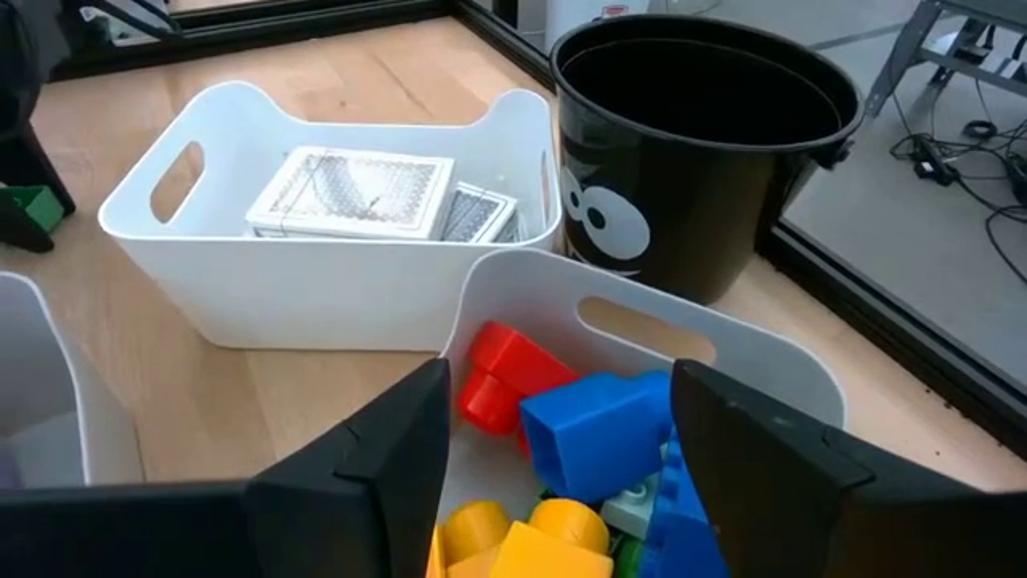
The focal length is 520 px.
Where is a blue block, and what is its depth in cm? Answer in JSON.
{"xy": [597, 423], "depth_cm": 16.9}
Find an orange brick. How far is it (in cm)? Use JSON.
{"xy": [536, 554], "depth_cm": 14.1}
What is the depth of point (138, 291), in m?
0.29
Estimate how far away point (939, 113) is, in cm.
229.1
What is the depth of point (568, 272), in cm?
20.3
